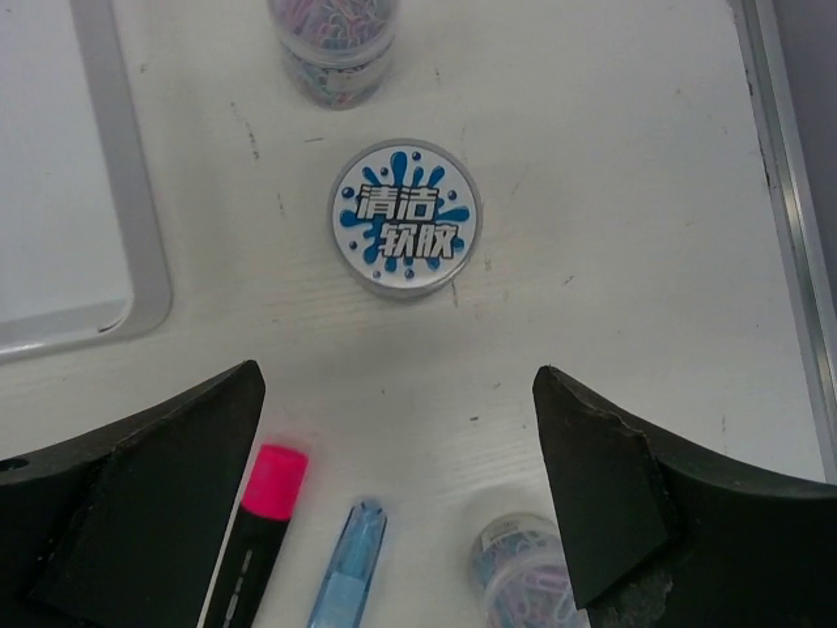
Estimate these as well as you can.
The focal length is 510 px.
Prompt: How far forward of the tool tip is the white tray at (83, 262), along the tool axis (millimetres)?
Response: 108

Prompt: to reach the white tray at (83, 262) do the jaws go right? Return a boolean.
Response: False

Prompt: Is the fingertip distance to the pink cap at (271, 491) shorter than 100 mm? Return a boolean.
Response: False

